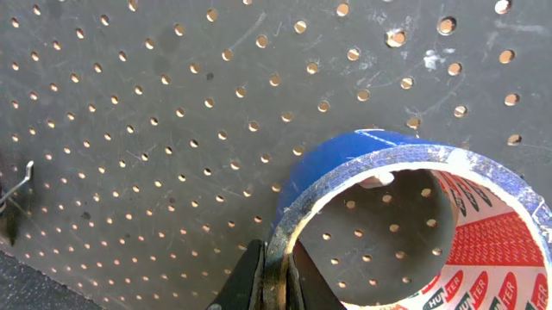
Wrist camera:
Operator: Can you estimate how far the surface at (147,167) is from the blue tape roll located at (405,216) in millimeters? Just the number.
Robot: 150
Operator: Tell me the distance from the camera to the blue tape roll located at (405,216). I need it in millimeters. Just the number.
Robot: 145
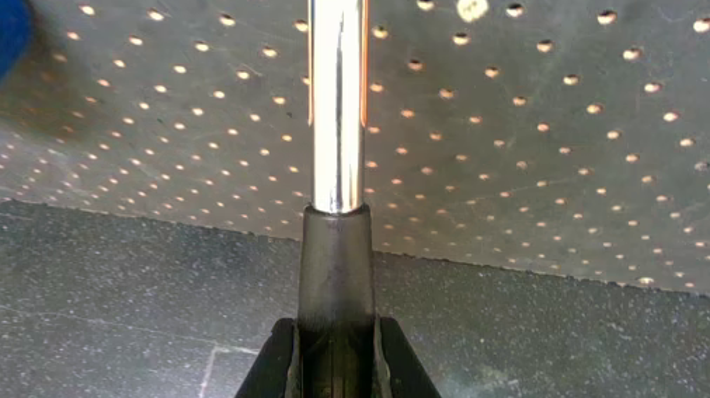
Operator: Can you estimate how far the surface at (178,275) is from the surface at (640,283) in millimeters? Just the number.
Robot: 293
Operator: Tell me the distance from the camera to the surface at (257,163). I need it in millimeters. Just the number.
Robot: 230
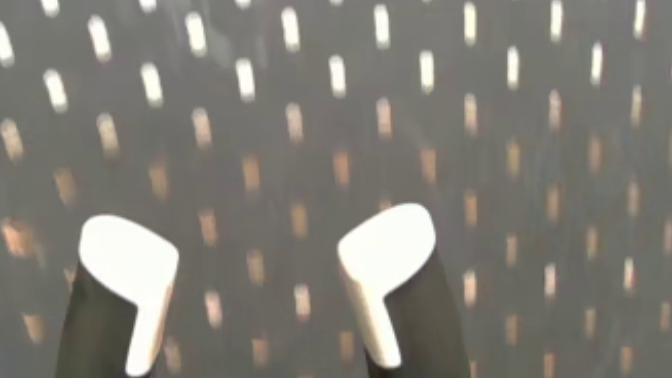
Operator: Can you estimate how far the surface at (311,327) is from the surface at (262,298) in millimeters? Just the number.
Robot: 17
Operator: Tell me the distance from the camera to the surface at (48,124). I need it in millimeters. Just the number.
Robot: 170
